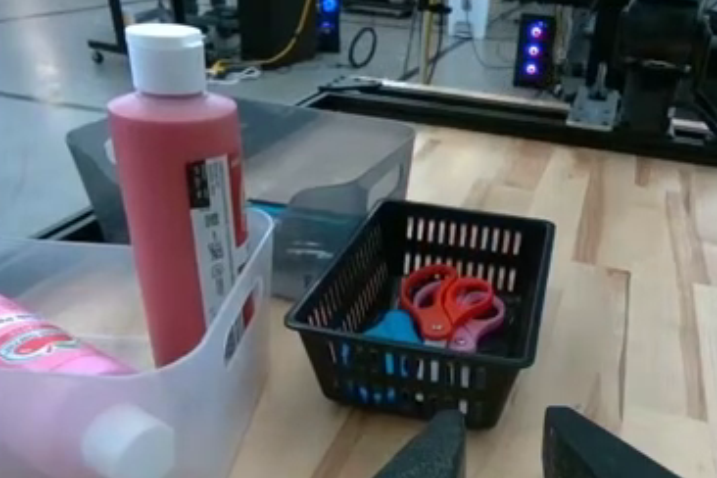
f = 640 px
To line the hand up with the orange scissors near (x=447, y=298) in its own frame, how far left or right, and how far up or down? It's 0.4 inches to the left and 2.4 inches down in the gripper's frame.
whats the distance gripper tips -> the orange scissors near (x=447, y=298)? 10.7 inches away.
